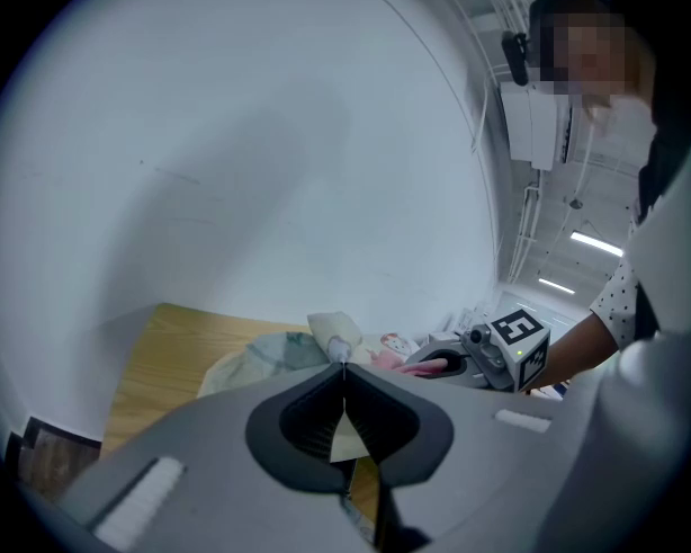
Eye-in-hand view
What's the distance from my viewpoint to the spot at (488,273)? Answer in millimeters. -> 2231 mm
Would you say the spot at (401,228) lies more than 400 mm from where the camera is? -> Yes
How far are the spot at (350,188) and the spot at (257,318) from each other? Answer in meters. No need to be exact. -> 0.42 m
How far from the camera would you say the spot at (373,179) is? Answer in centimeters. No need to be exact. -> 47 cm
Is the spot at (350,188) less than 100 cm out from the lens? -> Yes
